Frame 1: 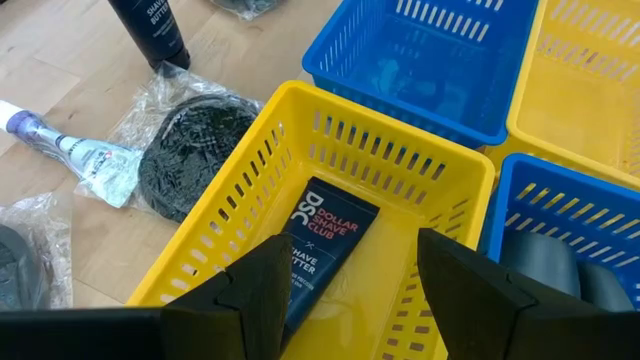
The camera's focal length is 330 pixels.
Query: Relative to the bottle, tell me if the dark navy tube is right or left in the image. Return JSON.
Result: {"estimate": "right"}
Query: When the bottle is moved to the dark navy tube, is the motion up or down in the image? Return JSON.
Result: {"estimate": "down"}
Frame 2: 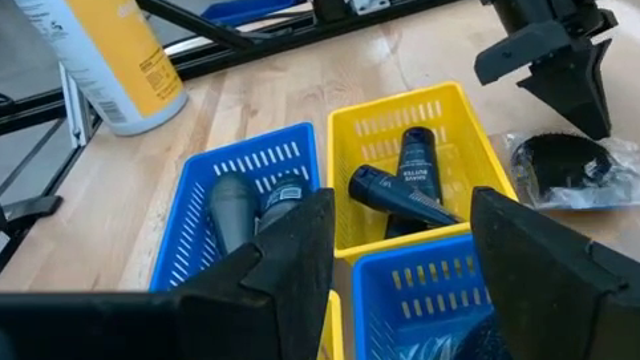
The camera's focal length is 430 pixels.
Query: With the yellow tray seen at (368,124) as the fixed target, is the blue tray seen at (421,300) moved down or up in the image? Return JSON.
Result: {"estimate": "up"}
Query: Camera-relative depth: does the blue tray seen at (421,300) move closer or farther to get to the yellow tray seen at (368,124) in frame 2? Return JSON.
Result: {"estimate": "farther"}
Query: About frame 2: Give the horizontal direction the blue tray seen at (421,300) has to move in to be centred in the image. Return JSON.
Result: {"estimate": "left"}
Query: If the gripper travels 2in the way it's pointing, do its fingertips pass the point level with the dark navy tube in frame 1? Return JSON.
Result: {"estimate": false}
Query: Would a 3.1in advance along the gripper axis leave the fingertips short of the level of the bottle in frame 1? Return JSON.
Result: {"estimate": true}
